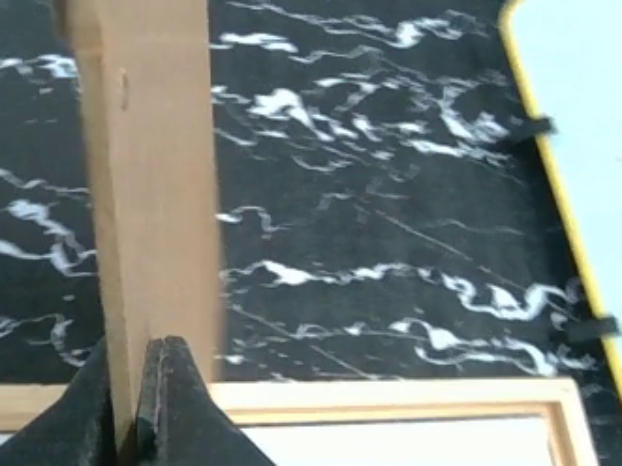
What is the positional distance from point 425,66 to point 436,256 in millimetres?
159

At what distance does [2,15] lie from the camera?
502mm

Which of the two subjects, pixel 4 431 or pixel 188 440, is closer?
pixel 188 440

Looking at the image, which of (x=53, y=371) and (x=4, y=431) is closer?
(x=4, y=431)

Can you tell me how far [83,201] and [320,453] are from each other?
20.0cm

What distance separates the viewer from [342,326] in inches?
20.10

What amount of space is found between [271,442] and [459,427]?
124 millimetres

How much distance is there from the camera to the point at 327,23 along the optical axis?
0.62 m

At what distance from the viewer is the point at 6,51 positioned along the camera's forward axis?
1.616 ft

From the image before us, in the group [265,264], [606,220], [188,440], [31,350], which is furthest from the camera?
[606,220]

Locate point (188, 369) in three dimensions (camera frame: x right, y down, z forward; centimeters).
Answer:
(-1.8, 2.0, 12.0)

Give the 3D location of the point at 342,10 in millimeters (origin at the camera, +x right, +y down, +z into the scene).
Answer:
(21, -167, 629)

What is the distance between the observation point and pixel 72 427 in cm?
9.3

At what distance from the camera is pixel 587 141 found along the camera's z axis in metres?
0.61

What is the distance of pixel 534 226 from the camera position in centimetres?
61.5

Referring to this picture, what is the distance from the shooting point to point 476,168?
61.5 centimetres

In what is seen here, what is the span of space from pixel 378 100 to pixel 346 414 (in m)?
0.24

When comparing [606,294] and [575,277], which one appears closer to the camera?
[606,294]

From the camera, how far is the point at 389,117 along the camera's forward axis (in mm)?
602

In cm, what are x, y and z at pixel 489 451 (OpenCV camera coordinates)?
(10.5, 13.3, 51.1)

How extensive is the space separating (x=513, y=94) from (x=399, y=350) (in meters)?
0.25

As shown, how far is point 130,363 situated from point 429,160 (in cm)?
50.7

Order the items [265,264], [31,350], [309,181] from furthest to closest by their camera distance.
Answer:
[309,181], [265,264], [31,350]
